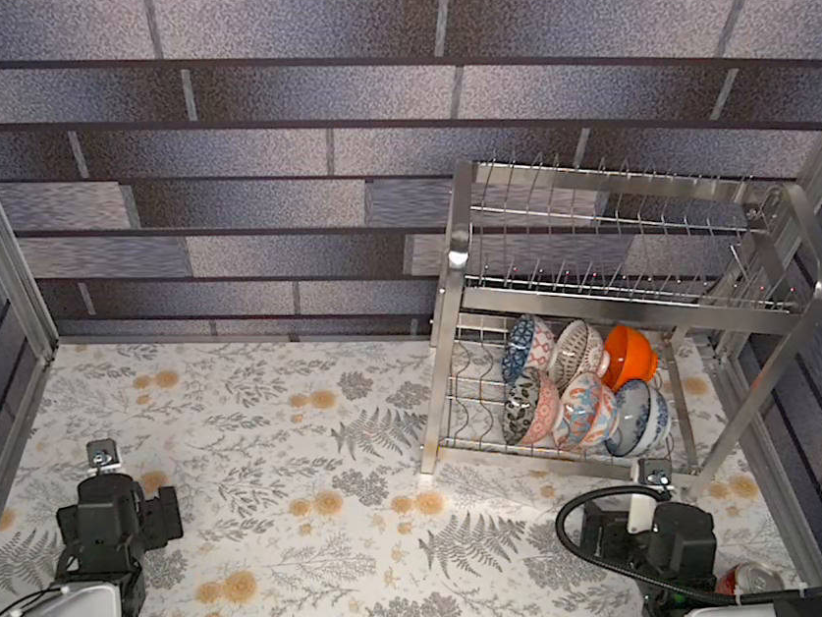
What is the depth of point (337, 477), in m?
1.059
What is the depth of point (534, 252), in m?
1.145
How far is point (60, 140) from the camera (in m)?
0.989
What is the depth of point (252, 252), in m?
1.140
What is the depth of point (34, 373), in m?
1.256
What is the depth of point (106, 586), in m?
0.668
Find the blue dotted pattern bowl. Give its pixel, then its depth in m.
(521, 336), 1.161 m
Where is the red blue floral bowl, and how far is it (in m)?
(586, 409), 1.076 m
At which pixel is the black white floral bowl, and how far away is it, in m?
(519, 396), 1.094 m
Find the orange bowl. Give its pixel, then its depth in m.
(630, 356), 1.061 m
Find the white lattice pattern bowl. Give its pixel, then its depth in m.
(570, 348), 1.158 m
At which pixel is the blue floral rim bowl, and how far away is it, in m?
(636, 420), 1.063 m
